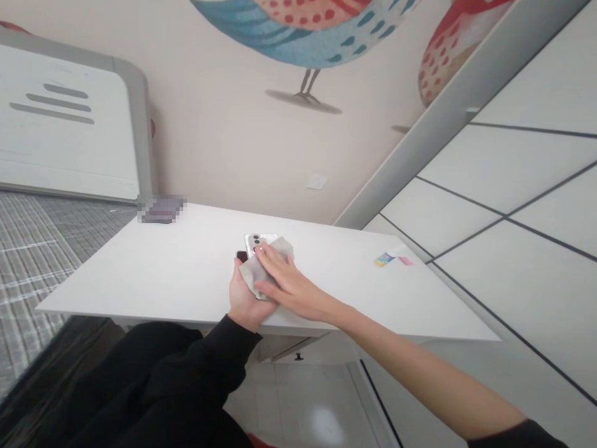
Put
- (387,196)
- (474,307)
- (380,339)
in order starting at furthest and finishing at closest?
(387,196) → (474,307) → (380,339)

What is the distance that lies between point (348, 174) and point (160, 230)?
0.925 m

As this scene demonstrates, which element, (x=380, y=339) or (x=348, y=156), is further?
(x=348, y=156)

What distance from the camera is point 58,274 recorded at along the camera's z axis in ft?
1.347

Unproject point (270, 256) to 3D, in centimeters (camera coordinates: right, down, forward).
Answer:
(-4.9, 7.4, 33.7)

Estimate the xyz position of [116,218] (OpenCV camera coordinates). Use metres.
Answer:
(-0.691, -0.031, 0.654)

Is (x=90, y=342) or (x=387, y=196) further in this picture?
(x=387, y=196)

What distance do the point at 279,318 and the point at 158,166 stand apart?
932mm

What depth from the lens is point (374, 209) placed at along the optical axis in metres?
1.058

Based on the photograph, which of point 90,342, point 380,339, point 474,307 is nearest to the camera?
point 380,339

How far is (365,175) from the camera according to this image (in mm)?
1078

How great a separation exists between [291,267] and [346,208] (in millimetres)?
898

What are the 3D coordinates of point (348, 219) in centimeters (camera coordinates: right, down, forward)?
(26.1, -3.4, 115.3)

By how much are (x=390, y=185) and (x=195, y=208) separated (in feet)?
2.755

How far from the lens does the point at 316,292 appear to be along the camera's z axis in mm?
291

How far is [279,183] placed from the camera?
102.1 cm

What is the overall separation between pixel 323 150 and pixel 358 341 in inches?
37.63

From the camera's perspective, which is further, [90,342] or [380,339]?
[90,342]

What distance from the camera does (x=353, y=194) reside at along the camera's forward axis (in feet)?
3.720

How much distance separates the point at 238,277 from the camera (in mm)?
319

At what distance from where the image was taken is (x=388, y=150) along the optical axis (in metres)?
1.028

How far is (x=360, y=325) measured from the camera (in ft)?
0.911

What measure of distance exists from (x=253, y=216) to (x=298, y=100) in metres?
0.633
